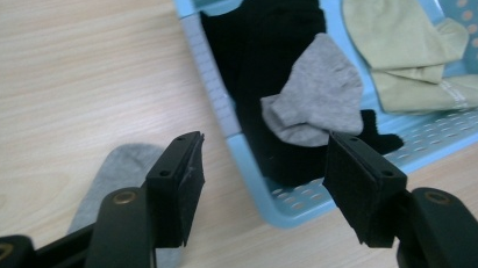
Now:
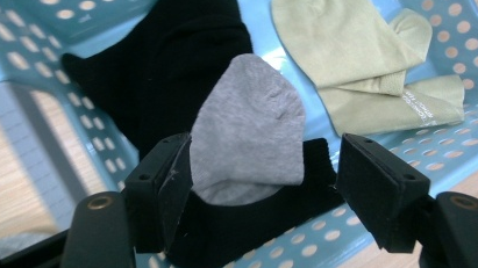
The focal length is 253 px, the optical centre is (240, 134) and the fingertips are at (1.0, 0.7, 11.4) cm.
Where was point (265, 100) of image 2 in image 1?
[333, 72]
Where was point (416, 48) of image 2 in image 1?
[455, 48]
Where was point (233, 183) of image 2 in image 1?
[306, 128]
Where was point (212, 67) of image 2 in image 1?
[298, 40]
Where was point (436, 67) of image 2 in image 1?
[467, 68]
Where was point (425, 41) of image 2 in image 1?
[462, 44]
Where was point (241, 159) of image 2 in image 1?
[317, 109]
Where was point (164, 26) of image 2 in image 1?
[265, 3]
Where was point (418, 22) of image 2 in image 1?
[457, 29]
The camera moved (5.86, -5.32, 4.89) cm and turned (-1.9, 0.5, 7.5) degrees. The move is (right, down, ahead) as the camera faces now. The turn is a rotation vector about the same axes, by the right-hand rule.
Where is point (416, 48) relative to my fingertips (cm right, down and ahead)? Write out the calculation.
Same point in image 1: (455, 48)
Lens distortion: small
Corrected for the turn = (455, 48) rotated by (1.9, -0.5, -7.5) degrees = (440, 12)
Shift in y = 12 − 48 = -36 px
Pixels from centre = 12 − 134 = -122 px
Depth = (focal length × move down − pixels from centre × move ahead) / shift = (253 × (-5.32) − (-122) × 4.89) / (-36) = (-1345.96 − (-596.58)) / (-36) = -749.38 / (-36) = 20.8 cm
Right of the camera ≈ 14.6 cm
Down from the camera ≈ -7.3 cm
Offset = (right, down, depth) − fingertips = (14.6, -7.3, 20.8) − (1.0, 0.7, 11.4) = (13.6, -8.0, 9.4) cm
Is that point where the fingertips would close? no
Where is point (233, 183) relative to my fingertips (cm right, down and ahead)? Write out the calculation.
Same point in image 1: (306, 128)
Lens distortion: small
Corrected for the turn = (306, 128) rotated by (1.9, -0.5, -7.5) degrees = (302, 111)
Shift in y = 111 − 183 = -72 px
Pixels from centre = 111 − 134 = -23 px
Depth = (focal length × move down − pixels from centre × move ahead) / shift = (253 × (-5.32) − (-23) × 4.89) / (-72) = (-1345.96 − (-112.47)) / (-72) = -1233.49 / (-72) = 17.1 cm
Right of the camera = (x − centre x) × depth / focal length = (233 − 240) × 17.1 / 253 = -0.5 cm
Down from the camera = (y − centre y) × depth / focal length = (183 − 134) × 17.1 / 253 = 3.3 cm
Offset = (right, down, depth) − fingertips = (-0.5, 3.3, 17.1) − (1.0, 0.7, 11.4) = (-1.5, 2.6, 5.7) cm
Is that point where the fingertips would close? no
